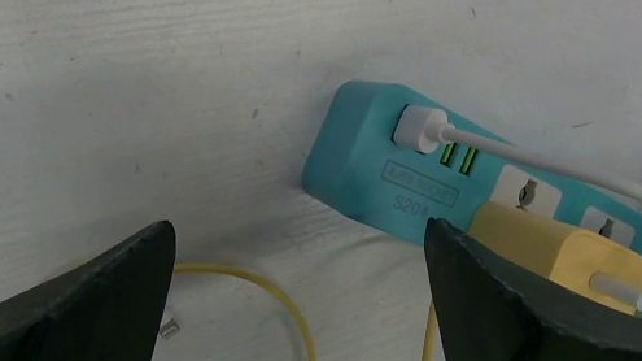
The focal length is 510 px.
What's the sideways correction so the jaws line up with the teal power strip at column 359, row 166? (Unit: inches) Format: JSON Use signs: + is left.
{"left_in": -0.7}
Hey, is the white USB plug at column 420, row 127 within 4.5 inches of your fingertips right now? Format: JSON
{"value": true}
How far forward of the tool tip is the teal power strip at column 359, row 166, along the tool axis? (Unit: inches) Format: JSON
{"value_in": 1.0}
